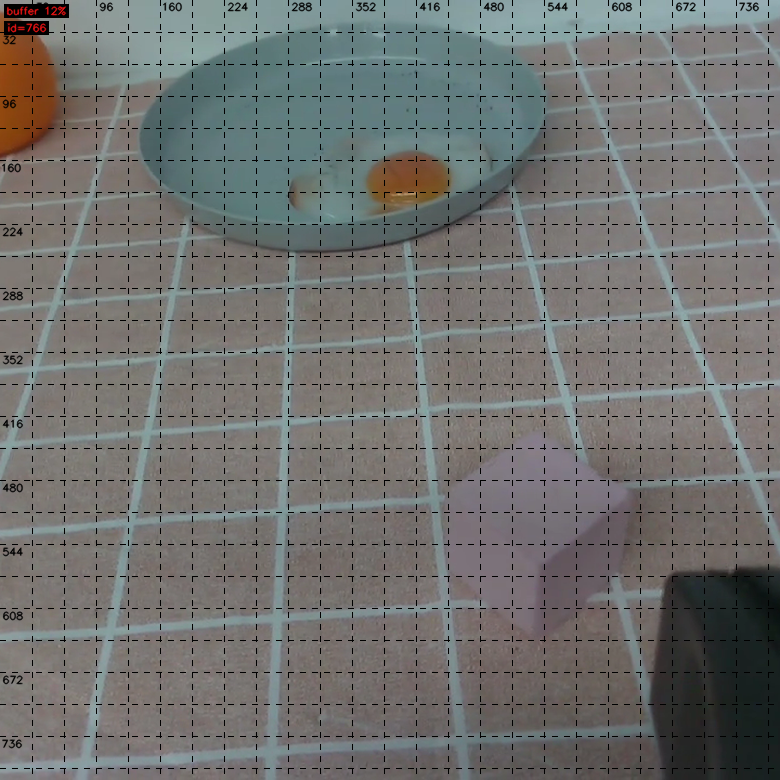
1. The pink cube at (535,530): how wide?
48 millimetres
